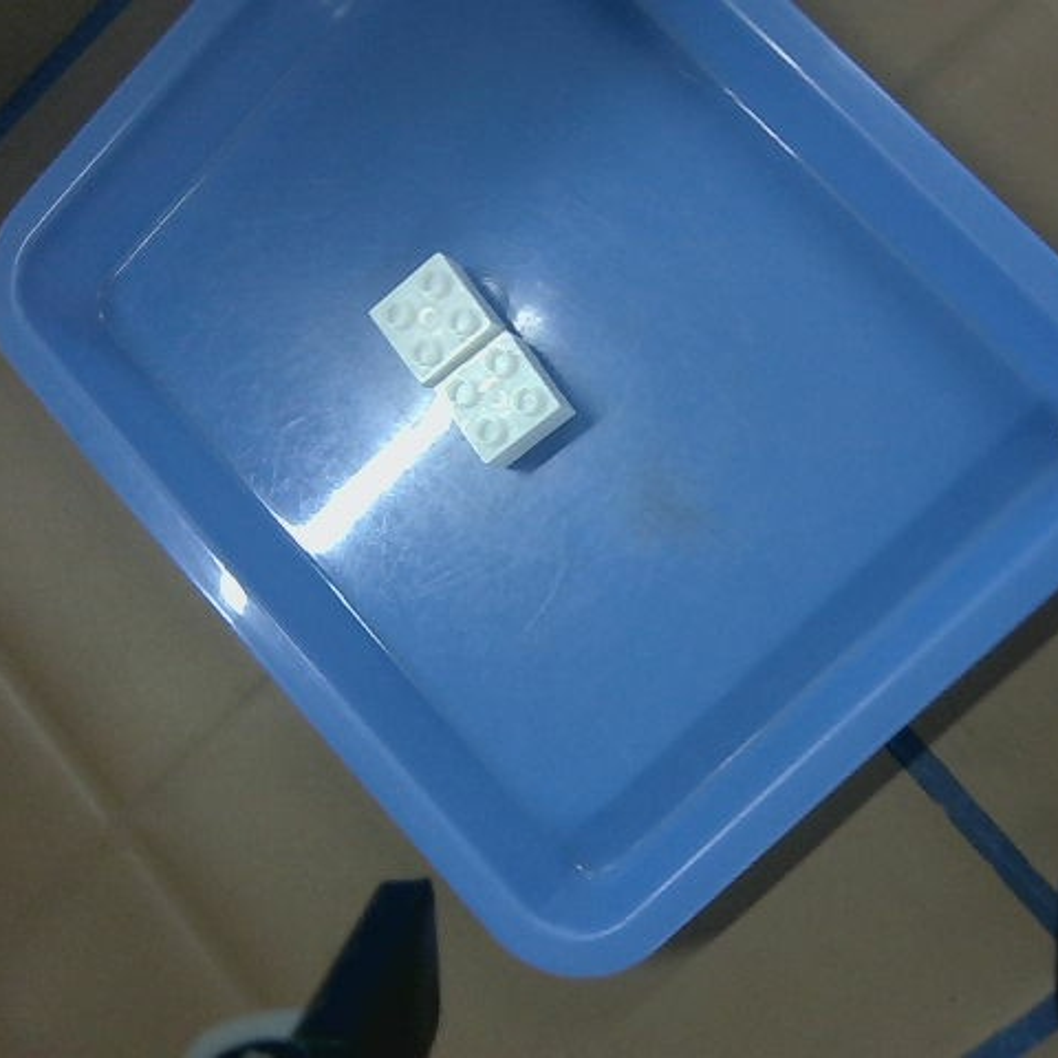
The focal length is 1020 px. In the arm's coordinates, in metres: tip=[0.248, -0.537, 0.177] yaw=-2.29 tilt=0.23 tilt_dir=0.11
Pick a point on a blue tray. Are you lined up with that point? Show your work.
Blue tray: at (865, 424)
Going straight down, the gripper lands at: (794, 757)
Offset right in the picture ~ 0.024 m
Offset up in the picture ~ 0.102 m
Picture right, in the arm's axes = (cos(yaw), sin(yaw)) = (cos(-2.29), sin(-2.29)) = (-0.659, -0.752)
Picture up, in the arm's axes = (-sin(yaw), cos(yaw)) = (0.752, -0.659)
Move = offset right * picture right + offset up * picture up = 0.024 * (-0.659, -0.752) + 0.102 * (0.752, -0.659) = (0.061, -0.085) m
Target = tip + move = (0.248, -0.537) + (0.061, -0.085) = (0.309, -0.622) m
Length of the move = sqrt(0.061**2 + (-0.085)**2) = 0.105 m
Lined up (within 0.02 m)? 0.105 >= 0.02, so no
